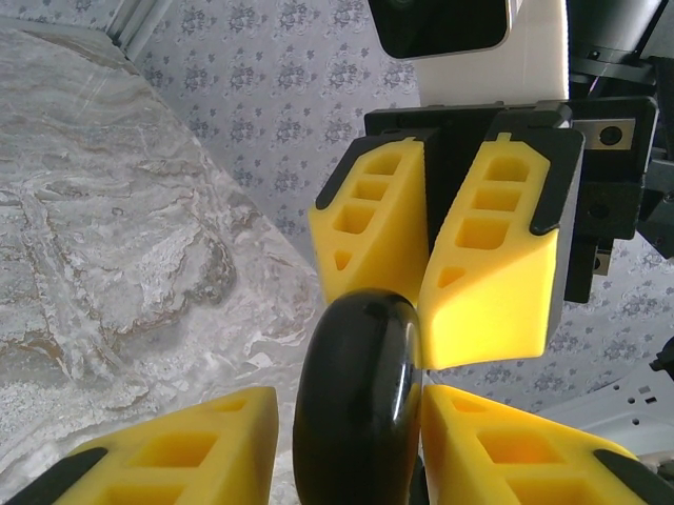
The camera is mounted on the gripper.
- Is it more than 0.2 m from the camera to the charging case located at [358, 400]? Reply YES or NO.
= NO.
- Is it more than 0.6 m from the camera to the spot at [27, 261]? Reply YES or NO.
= NO.
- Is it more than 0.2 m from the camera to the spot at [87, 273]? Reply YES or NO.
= YES.
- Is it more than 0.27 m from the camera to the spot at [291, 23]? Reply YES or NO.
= YES.
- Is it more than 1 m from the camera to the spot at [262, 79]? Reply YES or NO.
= NO.
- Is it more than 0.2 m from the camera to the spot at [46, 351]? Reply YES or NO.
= YES.
